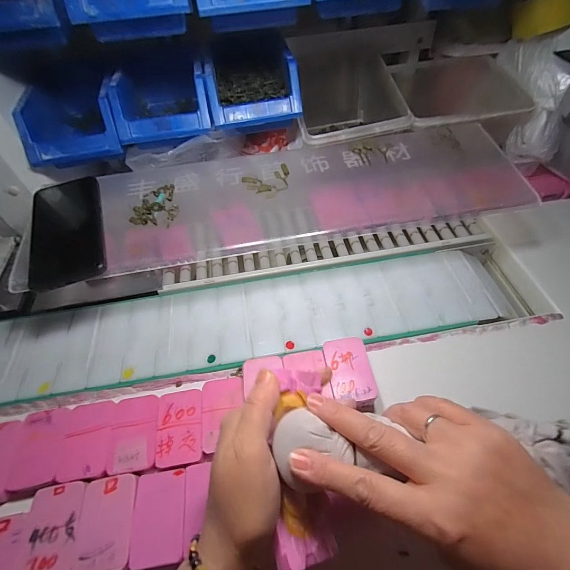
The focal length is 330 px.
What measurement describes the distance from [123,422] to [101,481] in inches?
2.08

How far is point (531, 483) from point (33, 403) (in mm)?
458

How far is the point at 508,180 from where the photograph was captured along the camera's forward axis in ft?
1.563

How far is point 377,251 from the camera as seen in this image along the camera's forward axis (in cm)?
48.0

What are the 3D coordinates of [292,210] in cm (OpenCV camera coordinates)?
(1.2, -12.2, 53.0)

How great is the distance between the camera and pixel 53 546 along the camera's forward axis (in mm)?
274

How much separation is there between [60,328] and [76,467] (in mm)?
182

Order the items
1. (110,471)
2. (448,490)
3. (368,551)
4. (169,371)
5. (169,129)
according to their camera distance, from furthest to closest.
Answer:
(169,129)
(169,371)
(110,471)
(368,551)
(448,490)

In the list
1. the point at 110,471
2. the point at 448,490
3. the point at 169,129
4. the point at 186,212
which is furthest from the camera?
the point at 186,212

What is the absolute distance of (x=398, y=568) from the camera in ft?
0.881

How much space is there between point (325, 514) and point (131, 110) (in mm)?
547

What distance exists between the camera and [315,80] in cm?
60.5

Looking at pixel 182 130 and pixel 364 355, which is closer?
pixel 364 355

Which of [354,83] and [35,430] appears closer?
[35,430]

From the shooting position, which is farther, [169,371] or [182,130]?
[182,130]

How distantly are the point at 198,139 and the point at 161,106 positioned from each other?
169mm

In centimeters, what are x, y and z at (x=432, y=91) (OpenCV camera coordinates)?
(28.2, -36.9, 61.8)

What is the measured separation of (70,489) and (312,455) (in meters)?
0.247

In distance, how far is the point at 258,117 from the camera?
1.494ft

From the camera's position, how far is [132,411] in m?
0.343

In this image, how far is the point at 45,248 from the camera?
0.376 metres

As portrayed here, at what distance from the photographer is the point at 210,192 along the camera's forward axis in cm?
51.9

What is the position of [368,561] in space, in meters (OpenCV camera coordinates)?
(0.070, 0.232, 0.272)
